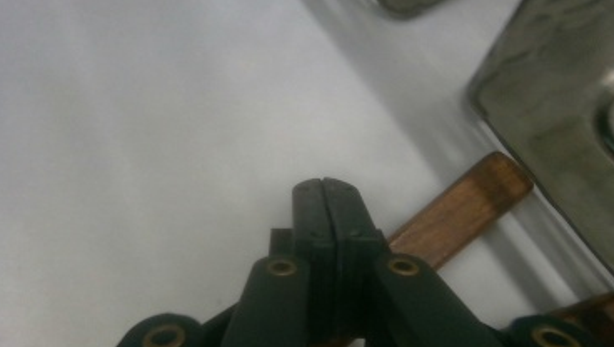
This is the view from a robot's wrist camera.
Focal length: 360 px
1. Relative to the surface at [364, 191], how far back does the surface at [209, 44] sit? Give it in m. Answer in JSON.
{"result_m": 0.024}
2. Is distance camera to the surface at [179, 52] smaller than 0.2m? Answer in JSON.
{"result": true}
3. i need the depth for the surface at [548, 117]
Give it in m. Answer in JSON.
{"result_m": 0.100}
